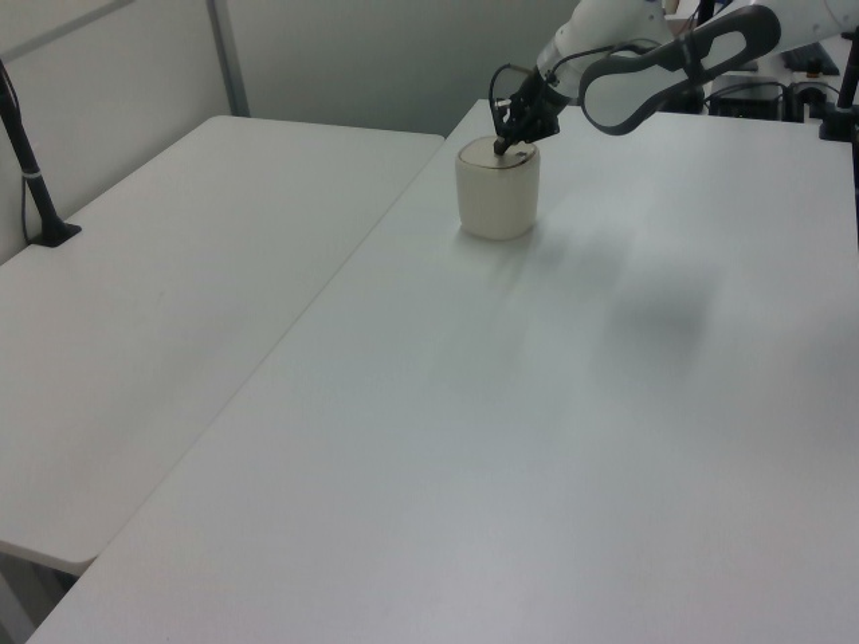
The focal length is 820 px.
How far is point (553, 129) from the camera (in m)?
1.298
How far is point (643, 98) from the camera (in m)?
1.024
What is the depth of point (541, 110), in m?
1.221
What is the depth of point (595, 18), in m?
1.083
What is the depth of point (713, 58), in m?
0.963
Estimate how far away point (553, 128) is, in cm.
129.8
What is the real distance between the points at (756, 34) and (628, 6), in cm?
18.7
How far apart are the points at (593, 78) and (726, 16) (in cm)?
17.3
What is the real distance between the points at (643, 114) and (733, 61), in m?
0.125
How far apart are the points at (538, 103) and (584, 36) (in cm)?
13.3
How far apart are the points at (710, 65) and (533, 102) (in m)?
0.306
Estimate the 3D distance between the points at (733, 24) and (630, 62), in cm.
12.9
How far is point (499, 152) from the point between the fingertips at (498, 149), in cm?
1.0
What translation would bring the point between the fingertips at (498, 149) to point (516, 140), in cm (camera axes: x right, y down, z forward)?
2.5, -0.7, -3.7
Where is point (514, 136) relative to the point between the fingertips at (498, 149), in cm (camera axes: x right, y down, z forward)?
2.3, -1.3, -3.9
